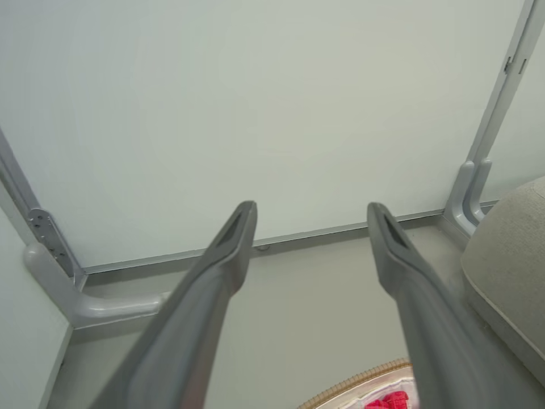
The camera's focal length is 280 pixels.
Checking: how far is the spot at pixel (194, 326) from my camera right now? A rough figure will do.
The spot at pixel (194, 326) sits about 68 mm away.
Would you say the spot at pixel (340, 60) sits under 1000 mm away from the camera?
yes
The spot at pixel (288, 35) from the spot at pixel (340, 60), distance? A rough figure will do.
approx 106 mm
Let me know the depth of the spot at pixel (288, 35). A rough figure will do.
It's 442 mm away.
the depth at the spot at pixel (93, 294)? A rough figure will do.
667 mm or so.
